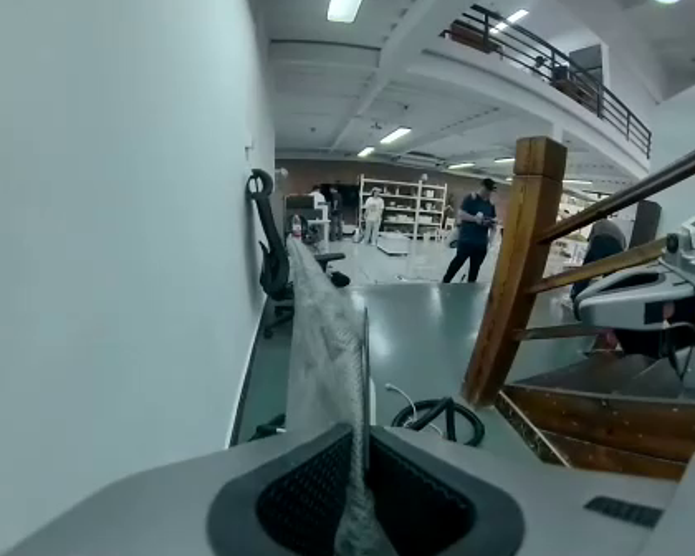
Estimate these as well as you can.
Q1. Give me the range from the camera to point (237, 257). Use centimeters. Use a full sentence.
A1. Relative to the camera, point (237, 257) sits at a depth of 130 centimeters.

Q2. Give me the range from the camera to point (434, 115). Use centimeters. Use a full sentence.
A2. Relative to the camera, point (434, 115) sits at a depth of 370 centimeters.

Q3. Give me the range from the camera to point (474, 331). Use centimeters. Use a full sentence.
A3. Relative to the camera, point (474, 331) sits at a depth of 197 centimeters.

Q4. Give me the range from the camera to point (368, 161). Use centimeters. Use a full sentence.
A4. Relative to the camera, point (368, 161) sits at a depth of 506 centimeters.

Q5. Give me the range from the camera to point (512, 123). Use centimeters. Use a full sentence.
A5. Relative to the camera, point (512, 123) sits at a depth of 330 centimeters.

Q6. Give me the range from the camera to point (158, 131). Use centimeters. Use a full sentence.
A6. Relative to the camera, point (158, 131) sits at a depth of 48 centimeters.

